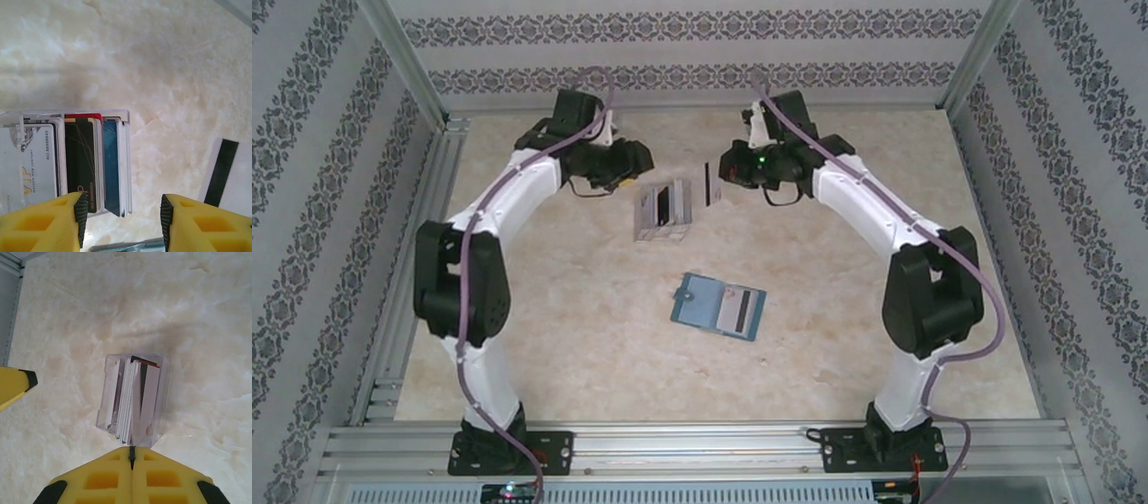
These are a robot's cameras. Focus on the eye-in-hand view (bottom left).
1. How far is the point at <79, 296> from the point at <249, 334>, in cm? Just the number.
32.2
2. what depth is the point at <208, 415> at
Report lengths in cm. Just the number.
24.2
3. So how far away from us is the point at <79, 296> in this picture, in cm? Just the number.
41.8
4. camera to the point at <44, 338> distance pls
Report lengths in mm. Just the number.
478
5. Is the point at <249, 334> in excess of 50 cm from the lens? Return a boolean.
false
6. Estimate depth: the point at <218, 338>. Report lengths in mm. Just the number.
246
